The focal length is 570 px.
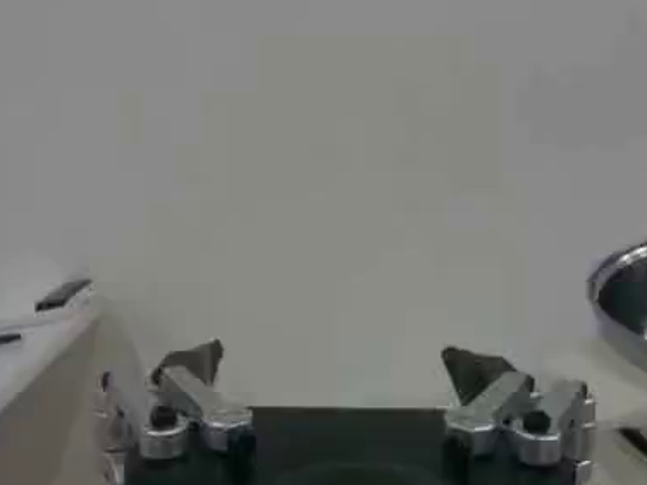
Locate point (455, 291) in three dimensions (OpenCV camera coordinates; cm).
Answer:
(15.5, 5.7, 68.1)

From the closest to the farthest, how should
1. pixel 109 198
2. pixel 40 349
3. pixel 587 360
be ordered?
pixel 587 360
pixel 40 349
pixel 109 198

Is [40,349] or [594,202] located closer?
[40,349]

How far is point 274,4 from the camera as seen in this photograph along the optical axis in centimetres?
60.8

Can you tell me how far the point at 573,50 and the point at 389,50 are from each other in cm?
19.6

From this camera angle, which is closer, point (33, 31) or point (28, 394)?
point (33, 31)

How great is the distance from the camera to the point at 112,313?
700 millimetres

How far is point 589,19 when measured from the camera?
0.59 m

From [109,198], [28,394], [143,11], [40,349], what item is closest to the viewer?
[40,349]

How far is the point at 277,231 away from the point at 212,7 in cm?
26.2

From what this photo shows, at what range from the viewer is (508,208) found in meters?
0.65

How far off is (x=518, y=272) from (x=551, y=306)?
0.06 meters

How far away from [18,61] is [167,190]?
22.4 centimetres

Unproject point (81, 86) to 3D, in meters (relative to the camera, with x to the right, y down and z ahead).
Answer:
(-0.278, -0.179, 0.634)

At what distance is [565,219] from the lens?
0.65 meters

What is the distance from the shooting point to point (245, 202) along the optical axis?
0.66m

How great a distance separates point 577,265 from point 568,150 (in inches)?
5.33

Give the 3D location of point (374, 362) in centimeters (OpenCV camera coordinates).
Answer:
(6.2, 14.6, 70.7)

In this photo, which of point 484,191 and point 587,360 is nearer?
point 587,360

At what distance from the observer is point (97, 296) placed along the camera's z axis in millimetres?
676

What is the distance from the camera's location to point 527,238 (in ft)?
2.17

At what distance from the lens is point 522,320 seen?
686 mm

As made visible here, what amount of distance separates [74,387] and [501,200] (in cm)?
57.7
